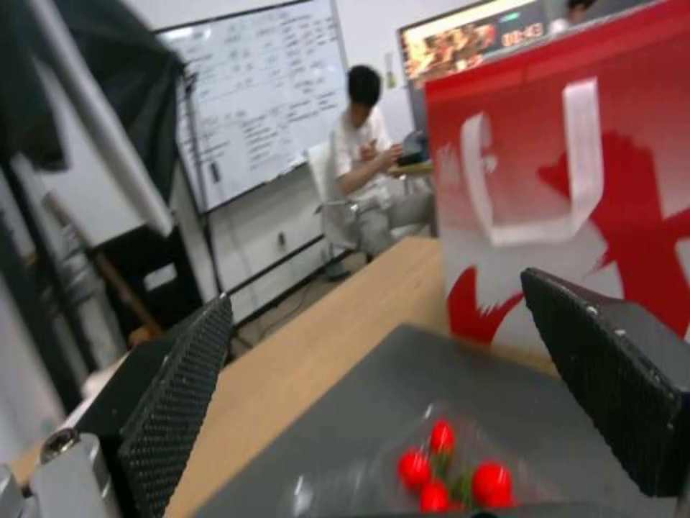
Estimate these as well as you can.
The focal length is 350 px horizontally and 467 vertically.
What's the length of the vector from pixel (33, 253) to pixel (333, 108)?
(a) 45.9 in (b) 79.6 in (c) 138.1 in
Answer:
b
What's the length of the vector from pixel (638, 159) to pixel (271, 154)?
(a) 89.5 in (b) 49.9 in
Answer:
a
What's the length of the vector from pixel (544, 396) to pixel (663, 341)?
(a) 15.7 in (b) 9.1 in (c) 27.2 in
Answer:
a
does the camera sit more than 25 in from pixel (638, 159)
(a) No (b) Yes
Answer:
a
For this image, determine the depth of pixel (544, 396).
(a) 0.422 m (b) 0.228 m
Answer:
a
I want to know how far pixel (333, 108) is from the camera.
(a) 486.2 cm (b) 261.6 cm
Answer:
b
